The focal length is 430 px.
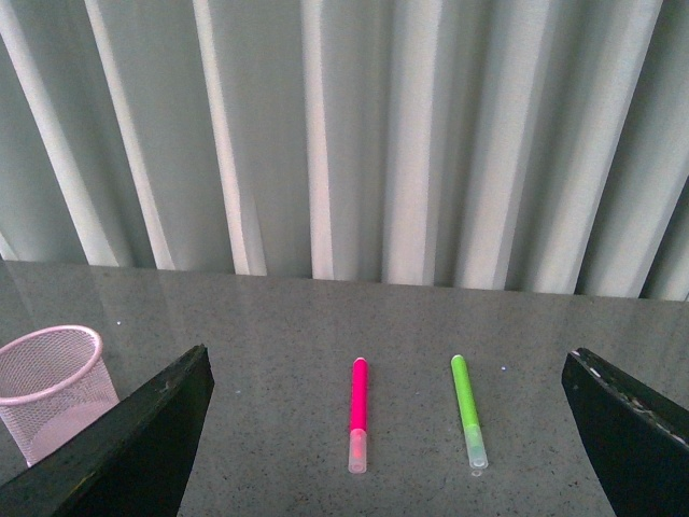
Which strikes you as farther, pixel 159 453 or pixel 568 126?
pixel 568 126

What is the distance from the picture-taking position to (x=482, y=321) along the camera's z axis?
0.564 meters

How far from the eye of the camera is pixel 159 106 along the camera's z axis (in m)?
0.555

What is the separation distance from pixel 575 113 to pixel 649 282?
0.924 ft

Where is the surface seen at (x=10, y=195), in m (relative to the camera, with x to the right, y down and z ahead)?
(-0.521, -0.107, 0.660)

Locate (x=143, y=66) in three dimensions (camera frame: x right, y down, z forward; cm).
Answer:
(-24.8, -24.4, 52.4)

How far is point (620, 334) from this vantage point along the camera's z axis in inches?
21.25

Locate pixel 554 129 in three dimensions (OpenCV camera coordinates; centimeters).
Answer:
(27.5, -17.6, 55.8)

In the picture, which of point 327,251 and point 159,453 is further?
point 327,251

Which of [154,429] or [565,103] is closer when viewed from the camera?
[154,429]

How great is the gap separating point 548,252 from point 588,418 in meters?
0.573

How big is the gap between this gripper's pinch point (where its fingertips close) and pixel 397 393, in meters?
0.372

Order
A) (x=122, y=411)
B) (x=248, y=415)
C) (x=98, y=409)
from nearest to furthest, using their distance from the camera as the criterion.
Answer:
(x=122, y=411) → (x=98, y=409) → (x=248, y=415)

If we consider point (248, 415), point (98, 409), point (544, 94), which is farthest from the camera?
point (544, 94)

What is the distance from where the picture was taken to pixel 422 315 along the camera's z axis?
0.576m

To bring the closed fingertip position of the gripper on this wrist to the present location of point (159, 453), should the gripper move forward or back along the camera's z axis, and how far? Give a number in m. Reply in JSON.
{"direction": "back", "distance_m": 0.022}

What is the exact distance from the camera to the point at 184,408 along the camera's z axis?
8.6cm

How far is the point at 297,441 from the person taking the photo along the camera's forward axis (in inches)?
15.78

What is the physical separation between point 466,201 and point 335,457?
390mm

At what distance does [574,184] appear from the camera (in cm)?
54.6

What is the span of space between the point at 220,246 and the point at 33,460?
0.413 m

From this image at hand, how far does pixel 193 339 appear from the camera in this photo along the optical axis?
534 millimetres

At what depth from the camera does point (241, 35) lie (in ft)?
1.678

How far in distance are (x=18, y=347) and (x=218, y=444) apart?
195mm

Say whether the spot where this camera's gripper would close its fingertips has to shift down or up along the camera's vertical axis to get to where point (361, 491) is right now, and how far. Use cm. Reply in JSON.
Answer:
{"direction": "down", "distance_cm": 16.8}

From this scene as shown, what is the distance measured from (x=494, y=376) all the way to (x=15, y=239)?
76.0cm

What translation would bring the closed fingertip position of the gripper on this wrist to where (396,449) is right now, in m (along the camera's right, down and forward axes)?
(0.039, 0.148, 0.291)
